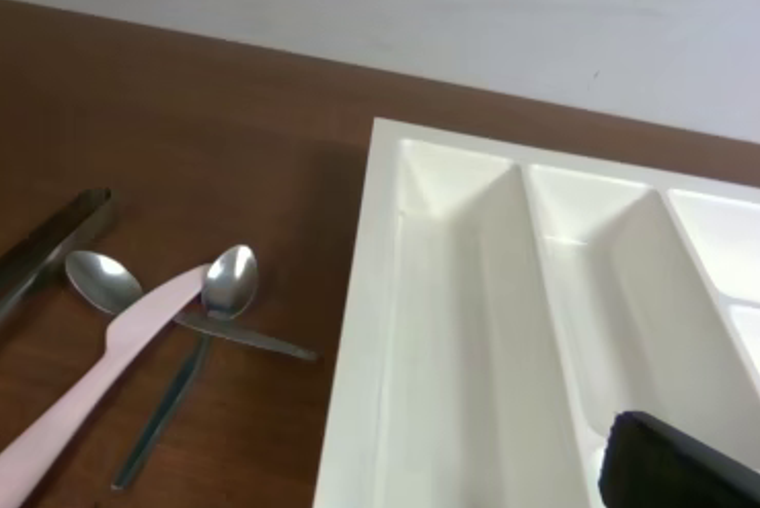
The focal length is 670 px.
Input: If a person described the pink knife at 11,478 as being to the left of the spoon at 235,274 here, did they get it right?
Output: yes
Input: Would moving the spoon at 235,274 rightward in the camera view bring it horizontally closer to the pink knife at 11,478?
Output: no
